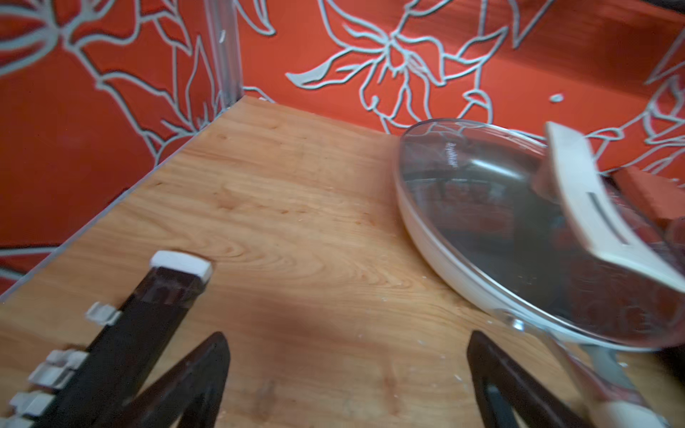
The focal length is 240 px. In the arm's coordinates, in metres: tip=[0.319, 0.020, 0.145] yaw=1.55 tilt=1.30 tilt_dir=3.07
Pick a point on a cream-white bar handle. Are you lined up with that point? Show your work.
Cream-white bar handle: at (605, 234)
Where the gripper would land if lowered vertically: (315, 409)
Error right in the picture ≈ 0.164 m
Error up in the picture ≈ 0.064 m
Picture right, in the arm's axes = (cos(yaw), sin(yaw)) = (cos(1.55), sin(1.55)) = (0.021, 1.000)
Picture up, in the arm's axes = (-sin(yaw), cos(yaw)) = (-1.000, 0.021)
Move = error right × picture right + error up × picture up = 0.164 × (0.021, 1.000) + 0.064 × (-1.000, 0.021) = (-0.061, 0.165) m
Goal = tip + move = (0.319, 0.020) + (-0.061, 0.165) = (0.258, 0.185) m
Distance to move = √((-0.061)² + 0.165²) = 0.176 m
Lined up (within 0.02 m)? 0.176 ≥ 0.02, so no
